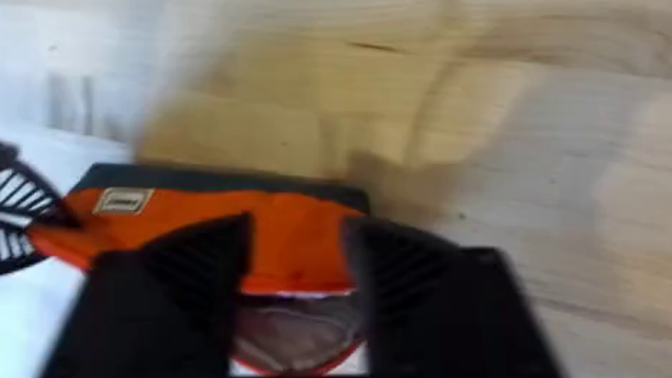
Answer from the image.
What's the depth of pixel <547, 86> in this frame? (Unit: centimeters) 30.7
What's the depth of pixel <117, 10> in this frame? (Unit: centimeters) 37.2
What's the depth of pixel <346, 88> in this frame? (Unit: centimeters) 33.7
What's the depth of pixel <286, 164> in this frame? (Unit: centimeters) 35.6
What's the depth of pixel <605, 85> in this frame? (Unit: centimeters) 29.9
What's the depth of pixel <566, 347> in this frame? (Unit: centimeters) 32.6
